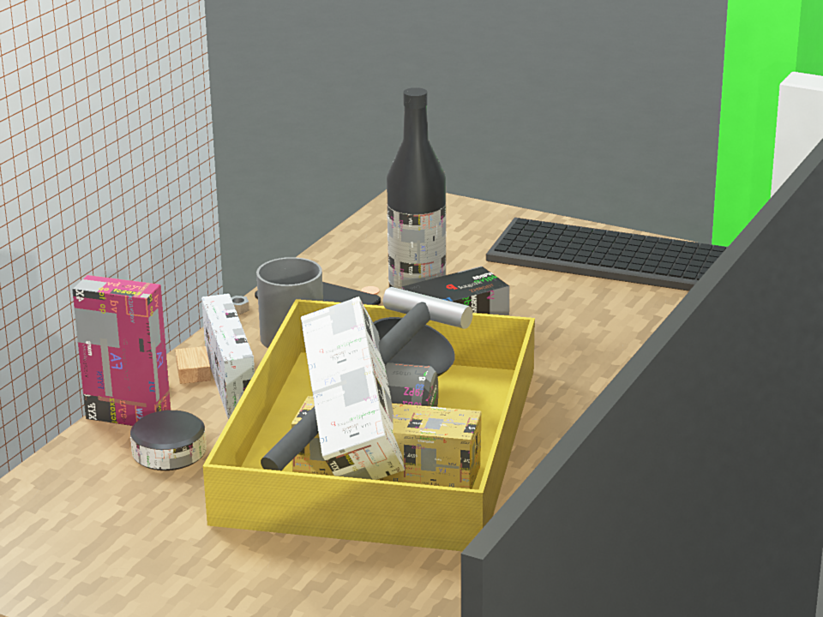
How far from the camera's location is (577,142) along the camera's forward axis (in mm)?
5320

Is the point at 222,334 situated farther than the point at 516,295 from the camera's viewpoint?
No

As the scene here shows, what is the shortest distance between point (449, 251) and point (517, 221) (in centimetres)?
11.7

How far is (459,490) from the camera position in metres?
1.928

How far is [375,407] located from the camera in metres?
2.002

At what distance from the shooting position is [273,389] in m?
2.232

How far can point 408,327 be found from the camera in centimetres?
216.1

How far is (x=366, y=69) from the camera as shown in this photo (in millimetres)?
5888

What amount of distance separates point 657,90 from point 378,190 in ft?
3.685

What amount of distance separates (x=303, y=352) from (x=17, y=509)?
45.8 cm

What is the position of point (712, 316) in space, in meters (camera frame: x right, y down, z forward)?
(0.321, 0.009, 1.989)

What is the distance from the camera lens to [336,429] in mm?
2000

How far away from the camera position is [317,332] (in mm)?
2100

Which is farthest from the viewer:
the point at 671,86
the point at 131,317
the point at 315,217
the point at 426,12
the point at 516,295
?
the point at 426,12

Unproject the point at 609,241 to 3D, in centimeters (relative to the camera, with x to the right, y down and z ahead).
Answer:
(27.6, -9.4, 260.6)

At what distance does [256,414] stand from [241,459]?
7.2 cm

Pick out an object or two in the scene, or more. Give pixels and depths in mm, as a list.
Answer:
- bottle (416, 201): 2361 mm
- nut (240, 304): 2451 mm

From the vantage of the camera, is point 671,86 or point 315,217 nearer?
point 315,217
